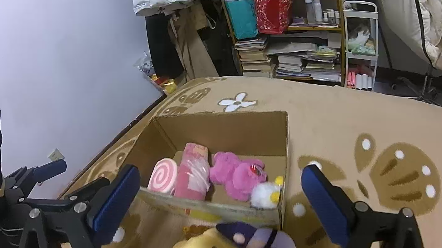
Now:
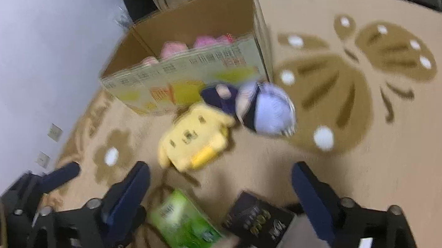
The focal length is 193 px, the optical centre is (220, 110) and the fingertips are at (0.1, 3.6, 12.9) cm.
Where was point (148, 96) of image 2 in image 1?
[164, 204]
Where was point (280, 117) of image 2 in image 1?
out of view
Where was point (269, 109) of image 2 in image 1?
out of view
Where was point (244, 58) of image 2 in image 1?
[264, 216]
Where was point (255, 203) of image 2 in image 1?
out of view
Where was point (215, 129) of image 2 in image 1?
out of view
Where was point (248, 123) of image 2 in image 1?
out of view
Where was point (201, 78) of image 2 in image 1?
[219, 214]
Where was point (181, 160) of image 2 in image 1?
out of view
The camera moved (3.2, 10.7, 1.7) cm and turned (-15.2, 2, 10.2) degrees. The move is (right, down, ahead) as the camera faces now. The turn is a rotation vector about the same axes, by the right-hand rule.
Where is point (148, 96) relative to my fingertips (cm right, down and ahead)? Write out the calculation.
Same point in image 1: (164, 204)
Lens distortion: too large to triangulate
Depth by eye ≈ 26.6 cm
Right of the camera ≈ -10.6 cm
Down from the camera ≈ -2.1 cm
From the fingertips = (right, down, depth) - fingertips = (-10.6, -2.1, 26.6) - (0.1, 3.6, 12.9) = (-10.7, -5.7, 13.7) cm
Between the fingers? no
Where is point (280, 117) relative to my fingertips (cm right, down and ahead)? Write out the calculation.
Same point in image 1: out of view, so can't triangulate
Depth by eye ≈ 18.4 cm
Right of the camera ≈ 5.9 cm
Down from the camera ≈ 0.6 cm
From the fingertips = (right, down, depth) - fingertips = (5.9, 0.6, 18.4) - (0.1, 3.6, 12.9) = (5.8, -3.0, 5.5) cm
Between the fingers? no
